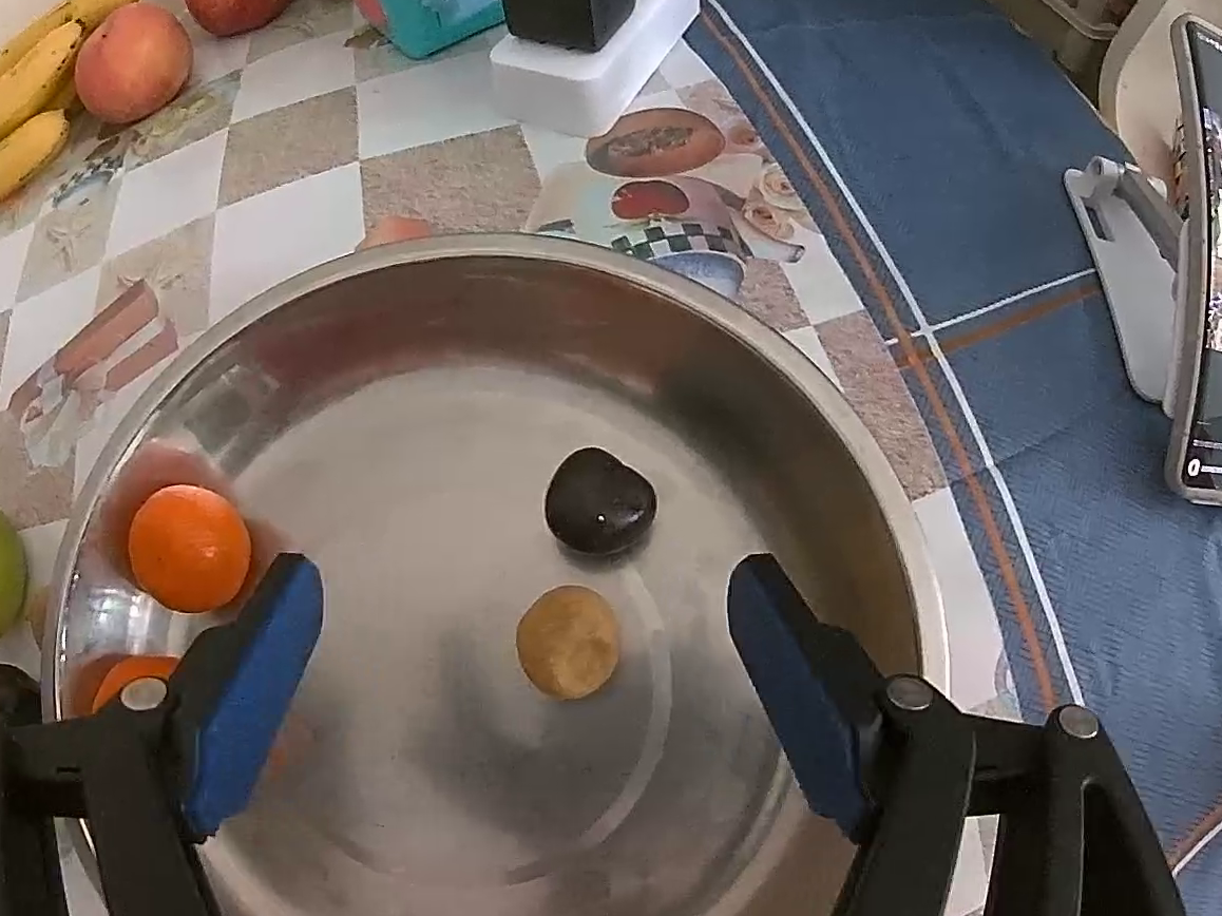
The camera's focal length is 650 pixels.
the dark round fruit at column 603, row 503 grasp width: 3cm
camera range to the bowl: 14cm
